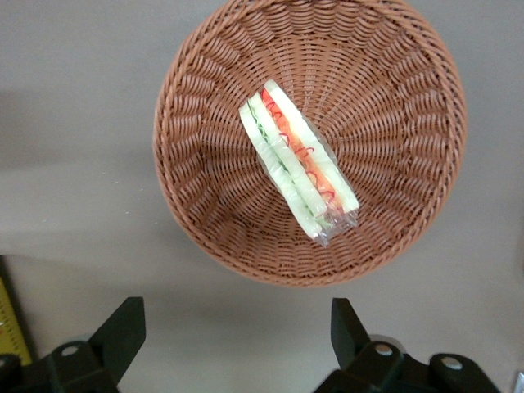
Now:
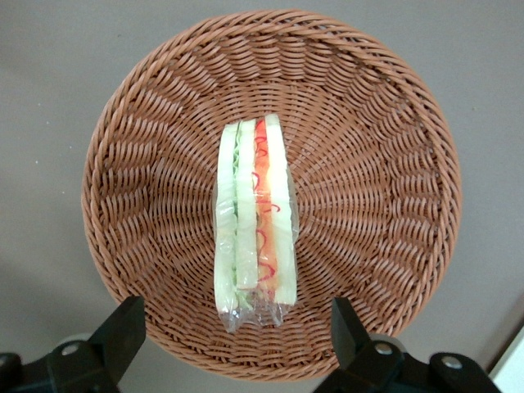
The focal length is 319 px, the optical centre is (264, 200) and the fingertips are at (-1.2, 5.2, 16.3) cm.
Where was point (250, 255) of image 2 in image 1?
[312, 191]
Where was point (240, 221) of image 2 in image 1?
[291, 173]
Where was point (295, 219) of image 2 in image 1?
[329, 150]
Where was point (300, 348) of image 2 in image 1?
[383, 236]
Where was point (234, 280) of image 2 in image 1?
[310, 213]
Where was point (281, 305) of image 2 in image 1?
[350, 212]
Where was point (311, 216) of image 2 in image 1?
[339, 138]
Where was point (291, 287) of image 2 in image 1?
[351, 197]
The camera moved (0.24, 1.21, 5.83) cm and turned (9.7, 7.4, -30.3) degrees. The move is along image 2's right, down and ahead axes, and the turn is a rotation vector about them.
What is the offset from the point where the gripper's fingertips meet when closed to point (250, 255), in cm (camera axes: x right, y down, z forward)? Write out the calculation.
In image 1: (312, 191)
Lens distortion: small
Without the rotation = (312, 191) rotated by (-9.7, -7.4, 30.3) degrees = (257, 258)
Disparity in x = 257 − 250 = 7 px, too small to triangulate
Depth by eye ≈ 18.6 cm
Right of the camera = (x − centre x) × depth ÷ focal length = (250 − 264) × 18.6 ÷ 319 = -0.8 cm
Down from the camera = (y − centre y) × depth ÷ focal length = (255 − 200) × 18.6 ÷ 319 = 3.2 cm
Offset = (right, down, depth) − fingertips = (-0.8, 3.2, 18.6) − (-1.2, 5.2, 16.3) = (0.4, -2.0, 2.3) cm
Between the fingers? no
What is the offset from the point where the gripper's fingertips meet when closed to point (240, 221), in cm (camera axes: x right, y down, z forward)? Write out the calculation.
In image 1: (291, 173)
Lens distortion: small
Without the rotation = (291, 173) rotated by (-9.7, -7.4, 30.3) degrees = (247, 231)
Disparity in y = 231 − 221 = 10 px
Pixels from centre = 231 − 200 = 31 px
Depth = (focal length × move down − pixels from centre × move ahead) ÷ disparity = (319 × 1.21 − 31 × 5.83) ÷ 10 = (385.99 − 180.73) ÷ 10 = 205.26 ÷ 10 = 20.5 cm
Right of the camera = (x − centre x) × depth ÷ focal length = (240 − 264) × 20.5 ÷ 319 = -1.5 cm
Down from the camera = (y − centre y) × depth ÷ focal length = (221 − 200) × 20.5 ÷ 319 = 1.3 cm
Offset = (right, down, depth) − fingertips = (-1.5, 1.3, 20.5) − (-1.2, 5.2, 16.3) = (-0.3, -3.9, 4.2) cm
Between the fingers? no
